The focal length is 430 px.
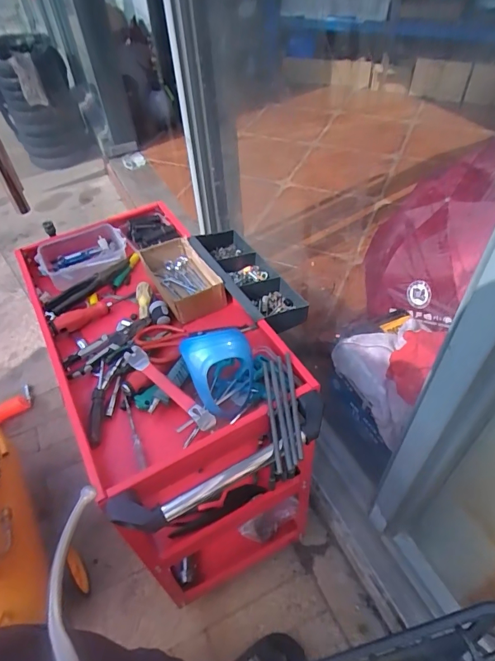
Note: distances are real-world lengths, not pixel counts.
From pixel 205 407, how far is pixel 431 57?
1.873 m

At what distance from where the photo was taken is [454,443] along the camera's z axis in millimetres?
666

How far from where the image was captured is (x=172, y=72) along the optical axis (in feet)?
3.877

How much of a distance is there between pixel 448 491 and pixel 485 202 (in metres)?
0.757

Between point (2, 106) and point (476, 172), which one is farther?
point (2, 106)

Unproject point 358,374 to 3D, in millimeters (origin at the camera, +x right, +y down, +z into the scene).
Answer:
(243, 96, 933)

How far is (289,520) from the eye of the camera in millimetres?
1065

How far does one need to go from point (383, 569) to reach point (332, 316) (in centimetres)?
82.6

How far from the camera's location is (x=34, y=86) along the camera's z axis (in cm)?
209.1

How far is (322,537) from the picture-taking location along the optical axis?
1134 millimetres

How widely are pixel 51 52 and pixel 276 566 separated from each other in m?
2.619

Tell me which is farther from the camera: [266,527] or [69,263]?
[266,527]

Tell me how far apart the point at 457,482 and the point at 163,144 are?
2114mm

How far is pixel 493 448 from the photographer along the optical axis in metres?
0.599

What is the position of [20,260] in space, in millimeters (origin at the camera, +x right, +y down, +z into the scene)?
(-468, -144, 884)

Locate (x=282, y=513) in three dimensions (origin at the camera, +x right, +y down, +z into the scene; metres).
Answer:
(0.086, 0.450, 1.057)

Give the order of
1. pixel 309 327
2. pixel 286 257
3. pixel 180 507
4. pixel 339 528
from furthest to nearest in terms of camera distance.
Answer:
pixel 286 257, pixel 309 327, pixel 339 528, pixel 180 507

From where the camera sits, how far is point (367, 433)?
104.1cm

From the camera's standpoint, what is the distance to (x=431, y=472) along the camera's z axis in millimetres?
769

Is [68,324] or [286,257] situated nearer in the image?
[68,324]

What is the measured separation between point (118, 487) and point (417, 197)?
1127 mm

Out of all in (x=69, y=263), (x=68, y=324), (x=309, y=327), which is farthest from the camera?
(x=309, y=327)

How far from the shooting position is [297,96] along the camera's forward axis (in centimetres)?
242.0
